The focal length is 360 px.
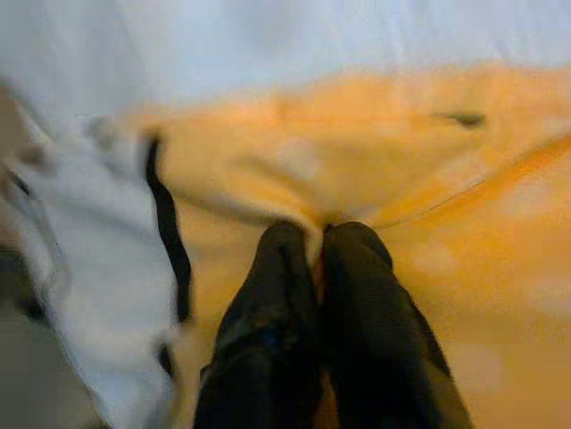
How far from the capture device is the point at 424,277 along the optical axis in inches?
3.52

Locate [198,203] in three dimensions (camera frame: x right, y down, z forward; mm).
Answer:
(-25, -2, 106)

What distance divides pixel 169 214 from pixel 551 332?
0.11m

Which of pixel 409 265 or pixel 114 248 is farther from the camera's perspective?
pixel 114 248

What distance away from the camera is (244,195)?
9.5cm

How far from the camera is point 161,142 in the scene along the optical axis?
0.372 ft

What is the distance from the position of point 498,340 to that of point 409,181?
0.144 feet

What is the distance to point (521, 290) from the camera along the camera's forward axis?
85mm

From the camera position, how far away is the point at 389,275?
0.227ft

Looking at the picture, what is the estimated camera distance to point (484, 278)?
88 mm

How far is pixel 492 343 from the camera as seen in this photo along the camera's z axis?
3.31 inches

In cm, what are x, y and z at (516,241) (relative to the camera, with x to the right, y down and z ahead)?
(6.0, 0.8, 9.2)

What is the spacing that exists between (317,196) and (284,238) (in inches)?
0.70

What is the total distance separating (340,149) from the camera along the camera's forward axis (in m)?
0.10

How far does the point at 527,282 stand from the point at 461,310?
17 millimetres

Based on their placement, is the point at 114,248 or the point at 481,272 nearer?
the point at 481,272

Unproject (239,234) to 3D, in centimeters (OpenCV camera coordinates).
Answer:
(-1.3, 0.7, 10.2)

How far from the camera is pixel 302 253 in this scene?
78 mm

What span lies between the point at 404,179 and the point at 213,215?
5.5 cm

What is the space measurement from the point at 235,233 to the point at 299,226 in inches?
1.06
